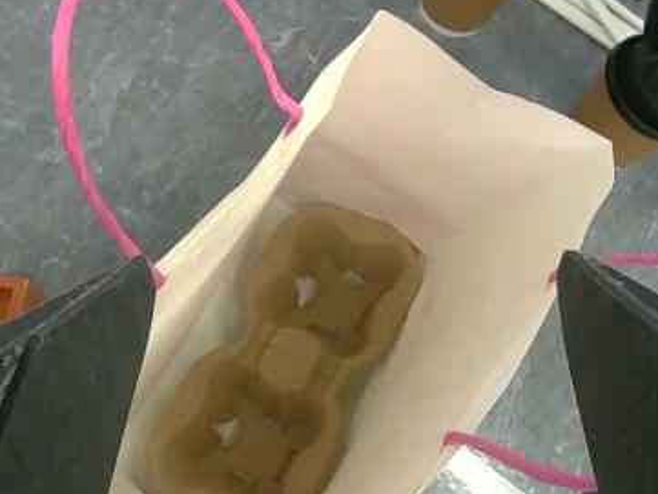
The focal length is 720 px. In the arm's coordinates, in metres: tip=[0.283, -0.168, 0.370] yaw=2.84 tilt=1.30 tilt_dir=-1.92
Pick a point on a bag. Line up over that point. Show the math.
Bag: at (489, 179)
Going straight down, the gripper lands at: (259, 428)
Gap right in the picture ~ 0.097 m
Gap up in the picture ~ 0.102 m
Picture right, in the arm's axes = (cos(yaw), sin(yaw)) = (cos(2.84), sin(2.84)) = (-0.955, 0.297)
Picture up, in the arm's axes = (-sin(yaw), cos(yaw)) = (-0.297, -0.955)
Move = gap right * picture right + gap up * picture up = 0.097 * (-0.955, 0.297) + 0.102 * (-0.297, -0.955) = (-0.123, -0.069) m
New position = tip + move = (0.283, -0.168) + (-0.123, -0.069) = (0.160, -0.237) m
Distance to move = sqrt((-0.123)**2 + (-0.069)**2) = 0.141 m
Lined up already (within 0.02 m)? 0.141 >= 0.02, so no
